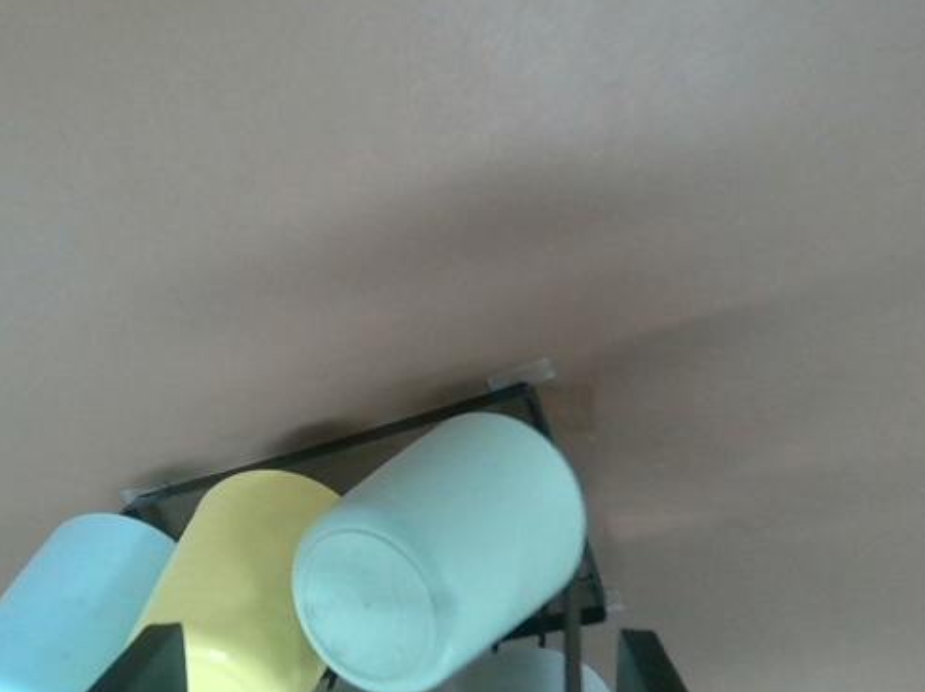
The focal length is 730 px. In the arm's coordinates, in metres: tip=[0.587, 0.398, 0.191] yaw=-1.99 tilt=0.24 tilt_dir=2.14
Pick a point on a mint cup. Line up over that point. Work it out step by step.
Mint cup: at (443, 551)
Where the gripper would land: (433, 556)
Gap right in the image: about 0.002 m
Gap up in the image: about -0.001 m
Image right, in the arm's axes = (cos(yaw), sin(yaw)) = (cos(-1.99), sin(-1.99)) = (-0.407, -0.913)
Image up, in the arm's axes = (-sin(yaw), cos(yaw)) = (0.913, -0.407)
Move = gap right * image right + gap up * image up = 0.002 * (-0.407, -0.913) + (-0.001) * (0.913, -0.407) = (-0.002, -0.001) m
New position = tip + move = (0.587, 0.398) + (-0.002, -0.001) = (0.585, 0.397) m
Distance to move = sqrt((-0.002)^2 + (-0.001)^2) = 0.002 m
Already lined up (within 0.02 m)? 0.002 < 0.02, so yes
